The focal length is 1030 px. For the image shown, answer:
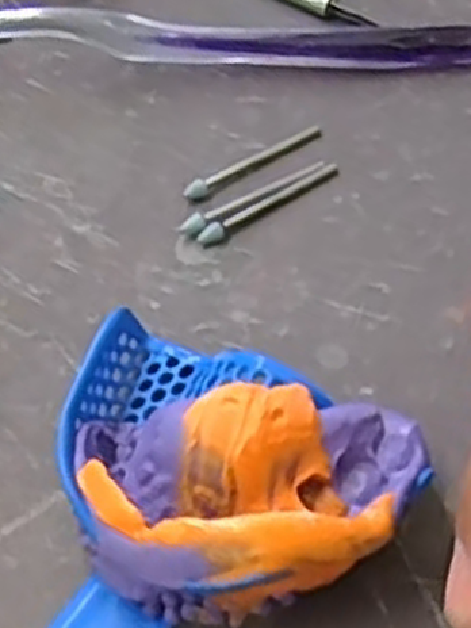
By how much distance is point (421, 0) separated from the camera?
30.1cm

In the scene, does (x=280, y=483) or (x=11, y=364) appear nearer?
(x=280, y=483)

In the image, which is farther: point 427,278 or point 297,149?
point 297,149

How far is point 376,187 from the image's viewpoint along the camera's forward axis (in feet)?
0.836

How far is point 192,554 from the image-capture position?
0.175m

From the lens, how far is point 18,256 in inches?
9.57

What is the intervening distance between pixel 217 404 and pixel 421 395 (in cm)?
5.1

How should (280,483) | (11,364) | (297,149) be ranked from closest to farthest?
(280,483) < (11,364) < (297,149)

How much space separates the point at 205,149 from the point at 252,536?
0.395ft

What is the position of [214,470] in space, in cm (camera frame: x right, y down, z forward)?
(-0.4, 2.7, 18.7)

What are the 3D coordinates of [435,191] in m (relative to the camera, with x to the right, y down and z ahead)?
(0.049, -0.030, 0.253)

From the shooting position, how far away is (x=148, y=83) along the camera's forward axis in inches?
11.01

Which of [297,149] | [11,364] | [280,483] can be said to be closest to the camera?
[280,483]

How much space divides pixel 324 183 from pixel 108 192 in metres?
0.054

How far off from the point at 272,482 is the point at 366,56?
5.40 inches

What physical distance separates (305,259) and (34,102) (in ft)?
0.299

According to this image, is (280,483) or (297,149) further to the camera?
(297,149)

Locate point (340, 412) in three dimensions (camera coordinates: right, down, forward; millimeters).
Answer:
(20, 18, 198)

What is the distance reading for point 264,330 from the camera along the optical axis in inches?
9.02

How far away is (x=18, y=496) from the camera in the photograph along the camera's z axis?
20.6 centimetres

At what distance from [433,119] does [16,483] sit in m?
0.142

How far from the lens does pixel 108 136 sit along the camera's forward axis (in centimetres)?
26.7

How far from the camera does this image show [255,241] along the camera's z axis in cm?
24.4
